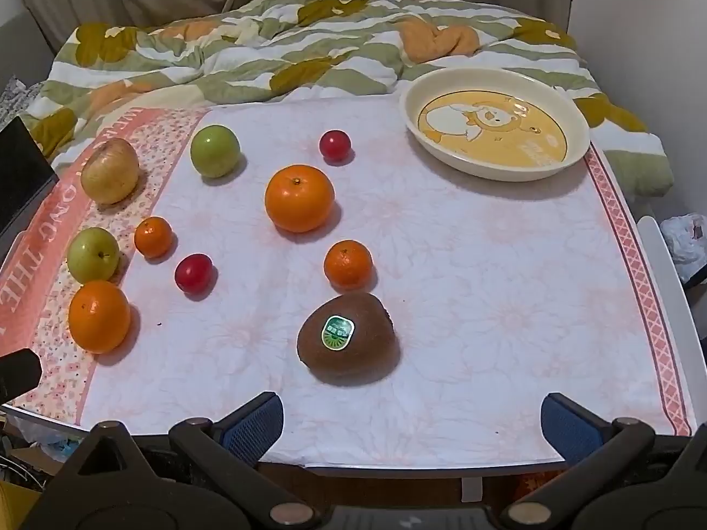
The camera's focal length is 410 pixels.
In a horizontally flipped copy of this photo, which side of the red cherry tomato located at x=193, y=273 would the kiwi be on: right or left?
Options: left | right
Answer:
left
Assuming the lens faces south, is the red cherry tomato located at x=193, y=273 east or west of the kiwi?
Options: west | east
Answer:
east
